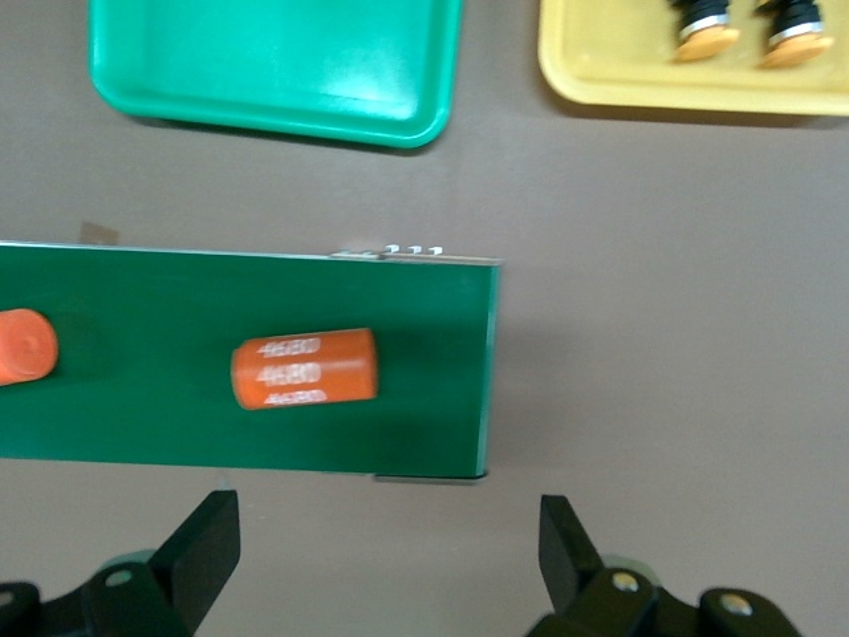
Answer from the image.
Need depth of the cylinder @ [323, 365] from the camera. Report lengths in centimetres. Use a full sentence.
The range from the camera to the cylinder @ [323, 365] is 30.5 cm.
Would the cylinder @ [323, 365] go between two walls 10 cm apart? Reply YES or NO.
YES.
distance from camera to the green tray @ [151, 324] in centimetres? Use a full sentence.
The depth at the green tray @ [151, 324] is 34.1 cm.
